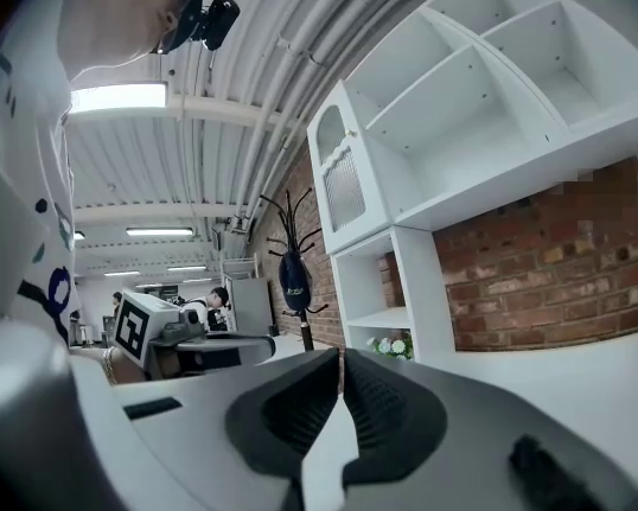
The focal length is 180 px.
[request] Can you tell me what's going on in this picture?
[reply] A black-jawed gripper points into a large room with a white shelving unit against a brick wall, a dark coat stand with a cap on it, and people in the background under a white ceiling with exposed pipes.
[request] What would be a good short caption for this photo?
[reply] Gripper's view of white shelves and a coat stand
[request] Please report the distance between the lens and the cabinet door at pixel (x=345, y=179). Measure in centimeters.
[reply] 56.7 cm
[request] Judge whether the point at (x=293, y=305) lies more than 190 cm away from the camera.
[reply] no
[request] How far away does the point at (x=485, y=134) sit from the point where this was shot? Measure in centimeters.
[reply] 35.0 cm
